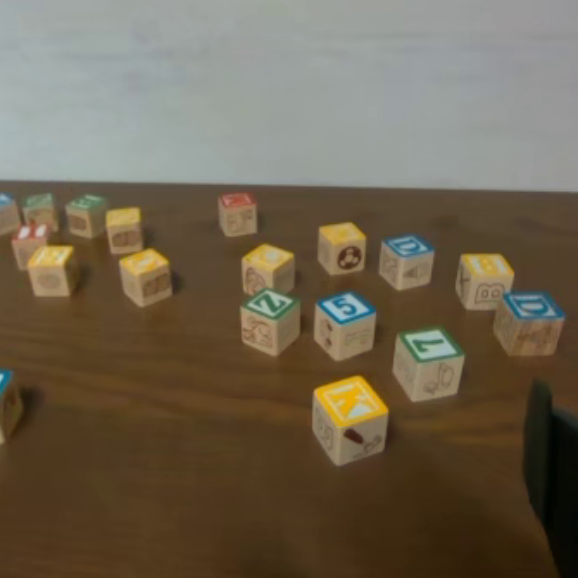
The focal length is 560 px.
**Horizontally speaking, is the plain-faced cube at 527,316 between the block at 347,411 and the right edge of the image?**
Yes

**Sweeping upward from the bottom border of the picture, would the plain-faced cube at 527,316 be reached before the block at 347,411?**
No

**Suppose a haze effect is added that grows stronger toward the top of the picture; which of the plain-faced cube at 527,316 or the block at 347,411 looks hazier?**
The plain-faced cube

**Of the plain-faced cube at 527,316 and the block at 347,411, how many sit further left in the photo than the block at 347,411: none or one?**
None

